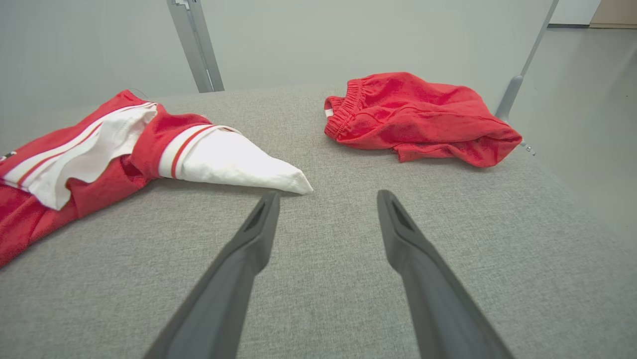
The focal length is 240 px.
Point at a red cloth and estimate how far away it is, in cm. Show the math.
Pixel: (403, 113)
Edges: (327, 98), (517, 144)
Size in the image = √((517 - 327)² + (144 - 98)²) = 195 px
Physical size ≈ 21.2 cm
Depth = focal length · physical size / size in the image = 240 · 21.2 / 195 = 26.1 cm
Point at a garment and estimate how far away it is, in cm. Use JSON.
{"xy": [89, 163], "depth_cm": 19.4}
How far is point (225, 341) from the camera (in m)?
0.06
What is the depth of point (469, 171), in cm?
25.2
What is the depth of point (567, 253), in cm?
18.9
